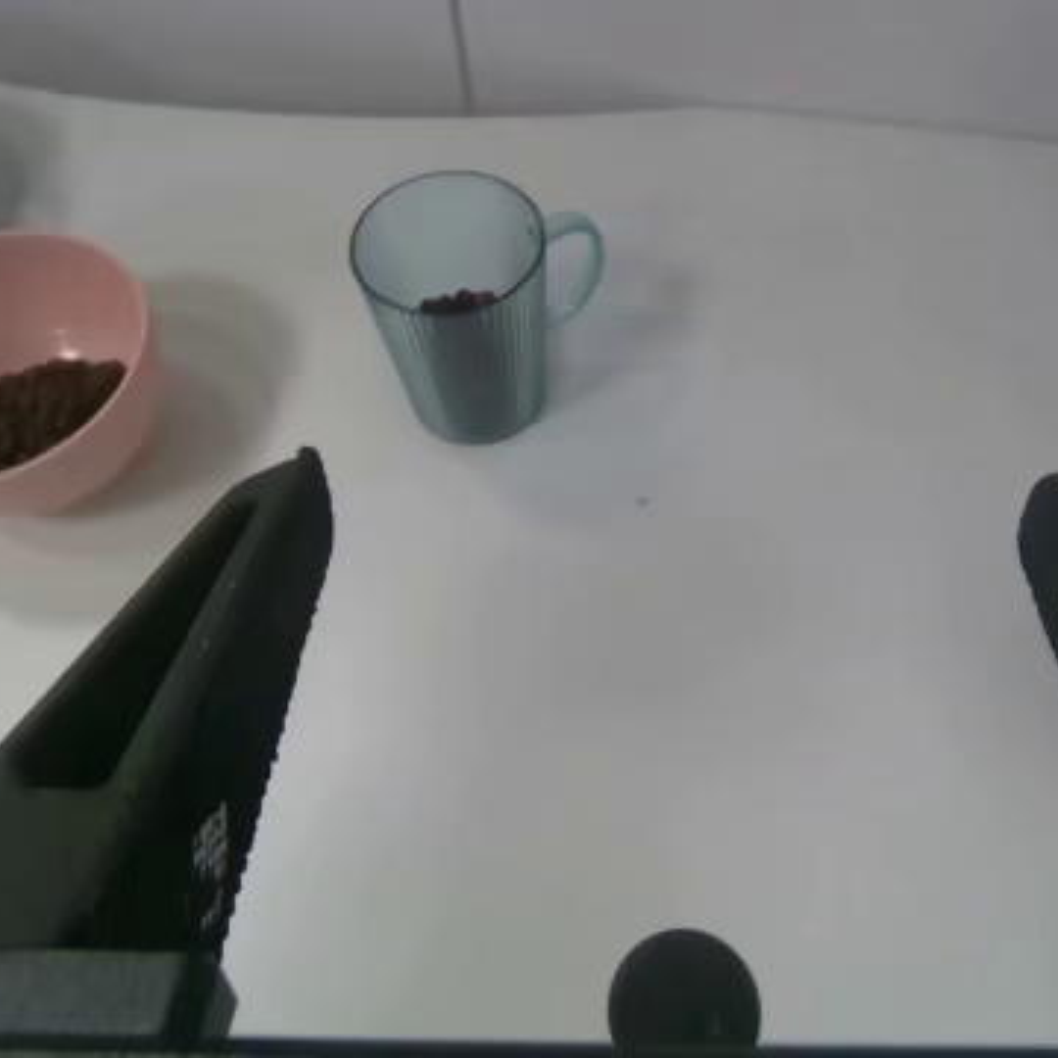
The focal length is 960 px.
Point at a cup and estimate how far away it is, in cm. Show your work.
Pixel: (456, 348)
Edges: (412, 403), (508, 182)
Size in the image = √((508 − 412)² + (403 − 182)²) = 241 px
Real size ≈ 10.9 cm
Depth = focal length × real size ÷ size in the image = 960 × 10.9 ÷ 241 = 43.4 cm
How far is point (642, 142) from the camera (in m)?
0.583
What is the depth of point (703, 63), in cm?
56.1
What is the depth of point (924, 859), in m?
0.383
